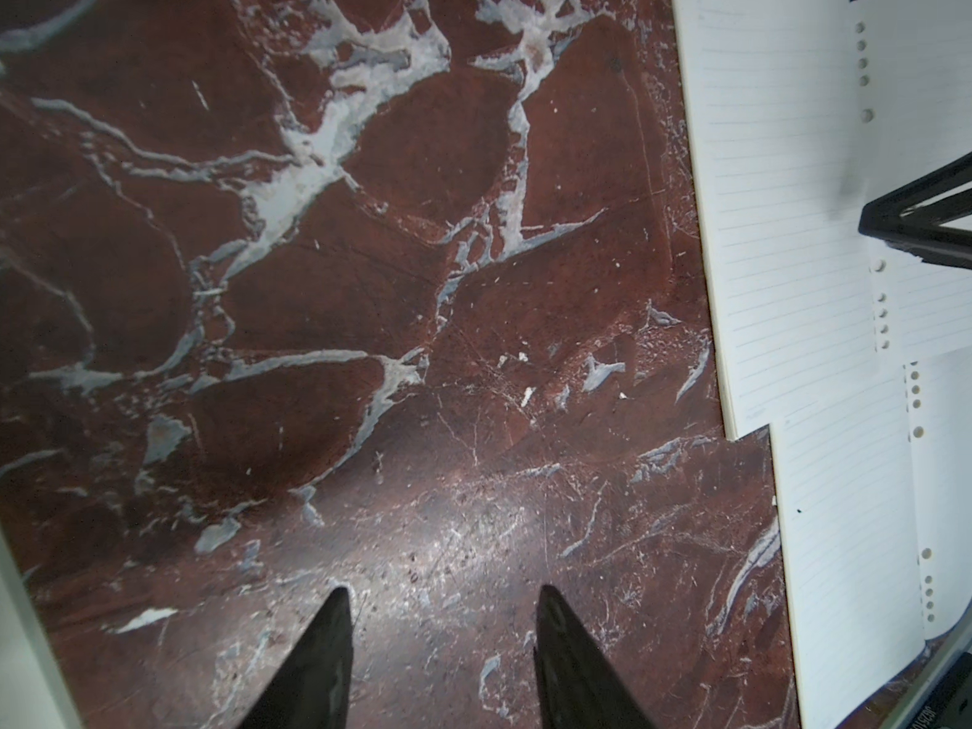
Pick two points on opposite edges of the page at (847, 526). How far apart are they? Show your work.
Real span ≈ 19.0 cm
Opposite edges: (836, 403), (864, 699)
Span in pixels = √((864 - 836)² + (699 - 403)²) = 297 px
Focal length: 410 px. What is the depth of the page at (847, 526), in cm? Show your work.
Distance = focal length · real span / span in pixels = 410 · 19.0 / 297 = 26.2 cm
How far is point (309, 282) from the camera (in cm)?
13.6
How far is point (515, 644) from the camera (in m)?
0.169
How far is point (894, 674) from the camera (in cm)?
28.8
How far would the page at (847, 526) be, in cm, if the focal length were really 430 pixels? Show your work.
Distance = focal length · real span / span in pixels = 430 · 19.0 / 297 = 27.5 cm
